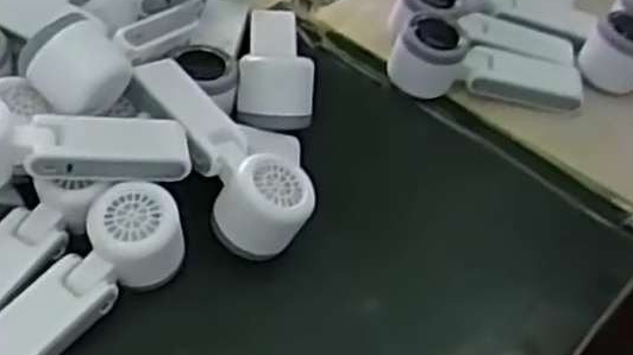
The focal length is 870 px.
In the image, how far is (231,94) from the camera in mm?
678

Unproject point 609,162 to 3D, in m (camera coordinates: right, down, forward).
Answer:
(0.253, -0.013, 0.756)

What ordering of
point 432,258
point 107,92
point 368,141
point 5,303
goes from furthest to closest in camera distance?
1. point 368,141
2. point 432,258
3. point 107,92
4. point 5,303

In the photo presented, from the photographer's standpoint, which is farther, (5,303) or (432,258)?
(432,258)

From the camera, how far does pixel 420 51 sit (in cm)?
72.2

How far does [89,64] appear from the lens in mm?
564

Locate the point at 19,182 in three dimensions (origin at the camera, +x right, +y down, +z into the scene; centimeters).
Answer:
(-20.3, 0.3, 59.2)

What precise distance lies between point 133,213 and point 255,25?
0.271 metres

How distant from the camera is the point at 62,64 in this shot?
55.9cm

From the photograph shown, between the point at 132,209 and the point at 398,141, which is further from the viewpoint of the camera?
the point at 398,141

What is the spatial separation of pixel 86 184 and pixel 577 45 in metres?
0.454

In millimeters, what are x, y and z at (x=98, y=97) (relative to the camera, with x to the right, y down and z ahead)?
(-145, -53, 578)

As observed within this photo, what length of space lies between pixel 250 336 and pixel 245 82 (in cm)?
20.2

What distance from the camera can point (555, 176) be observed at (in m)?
0.730

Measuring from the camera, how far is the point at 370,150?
0.736m

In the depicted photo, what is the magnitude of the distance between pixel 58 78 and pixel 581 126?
44.1cm

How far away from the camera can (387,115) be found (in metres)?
0.735

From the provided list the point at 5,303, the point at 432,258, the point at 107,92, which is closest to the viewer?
the point at 5,303

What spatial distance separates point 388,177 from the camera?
0.717 m

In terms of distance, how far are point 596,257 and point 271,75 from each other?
0.273 meters

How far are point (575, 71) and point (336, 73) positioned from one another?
206mm

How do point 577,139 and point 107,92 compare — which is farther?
point 577,139

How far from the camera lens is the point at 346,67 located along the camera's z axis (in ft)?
2.557
